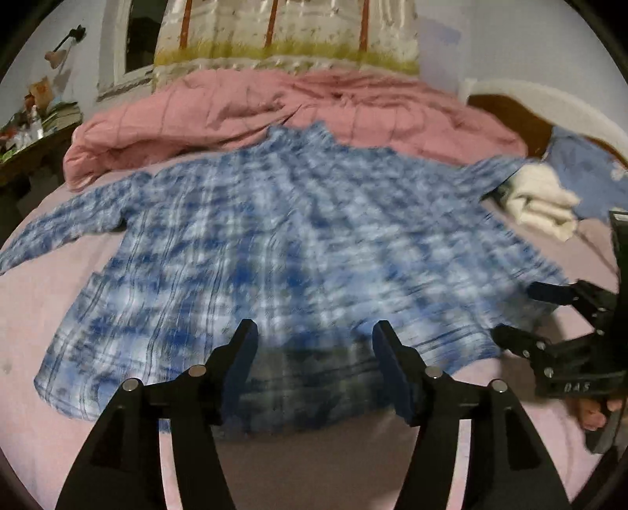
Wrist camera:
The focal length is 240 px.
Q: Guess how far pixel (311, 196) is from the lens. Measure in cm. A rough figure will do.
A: About 32 centimeters
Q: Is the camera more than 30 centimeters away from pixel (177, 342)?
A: No
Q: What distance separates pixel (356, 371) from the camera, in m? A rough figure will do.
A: About 0.13 meters
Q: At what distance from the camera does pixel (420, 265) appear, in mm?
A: About 224 millimeters
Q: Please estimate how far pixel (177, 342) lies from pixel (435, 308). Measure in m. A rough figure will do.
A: About 0.19 meters
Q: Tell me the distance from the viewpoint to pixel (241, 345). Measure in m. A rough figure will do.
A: About 0.09 meters
